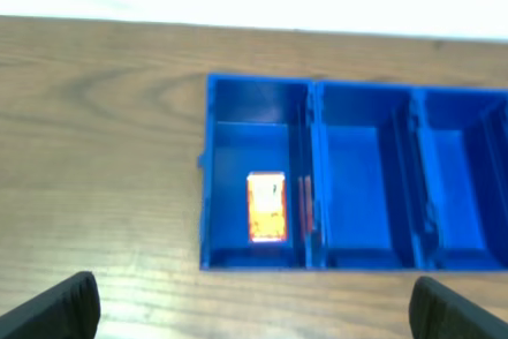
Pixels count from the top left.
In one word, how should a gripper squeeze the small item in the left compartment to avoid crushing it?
Gently

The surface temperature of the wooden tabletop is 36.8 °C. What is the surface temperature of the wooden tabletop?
The wooden tabletop's surface temperature is 36.8 °C.

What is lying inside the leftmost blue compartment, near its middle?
It is a small rectangular item with an orange and whitish surface.

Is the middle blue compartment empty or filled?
The middle blue compartment is empty.

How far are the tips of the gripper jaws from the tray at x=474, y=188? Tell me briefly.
I'd put it at 396 mm.

